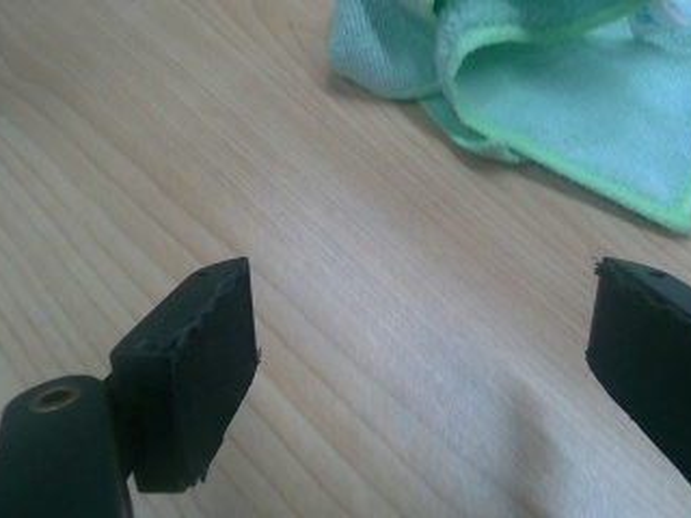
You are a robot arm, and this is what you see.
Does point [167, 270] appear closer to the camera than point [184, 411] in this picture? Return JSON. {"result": false}
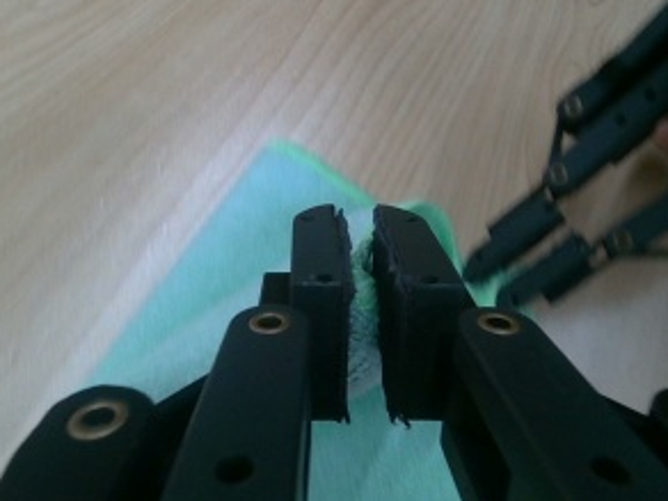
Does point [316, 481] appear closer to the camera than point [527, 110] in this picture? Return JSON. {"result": true}
